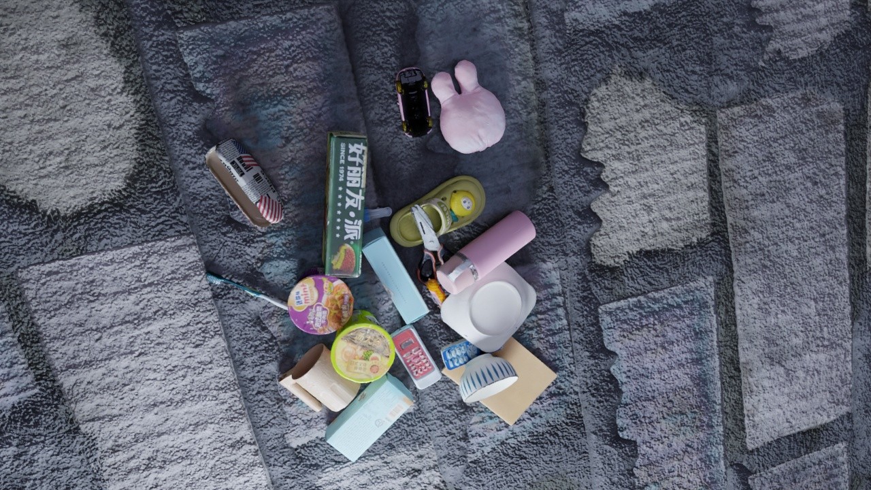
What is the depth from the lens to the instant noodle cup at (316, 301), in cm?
111.8
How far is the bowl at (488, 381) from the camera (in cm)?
122.0
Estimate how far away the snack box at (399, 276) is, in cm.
114.8
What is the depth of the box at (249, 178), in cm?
105.1
